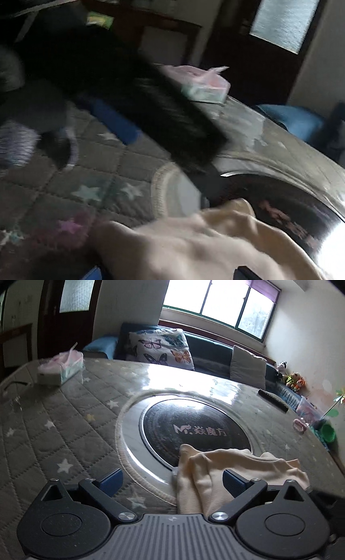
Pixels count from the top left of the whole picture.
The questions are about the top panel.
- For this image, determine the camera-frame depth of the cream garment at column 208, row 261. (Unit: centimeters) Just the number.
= 19.1
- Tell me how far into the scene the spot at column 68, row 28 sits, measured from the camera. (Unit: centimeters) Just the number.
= 11.7
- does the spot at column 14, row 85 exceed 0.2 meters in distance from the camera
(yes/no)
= no
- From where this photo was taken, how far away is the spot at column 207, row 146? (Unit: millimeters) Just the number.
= 132
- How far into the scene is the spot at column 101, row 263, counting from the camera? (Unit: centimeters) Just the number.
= 18.7
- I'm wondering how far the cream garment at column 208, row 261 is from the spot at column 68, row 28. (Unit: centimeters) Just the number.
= 16.5
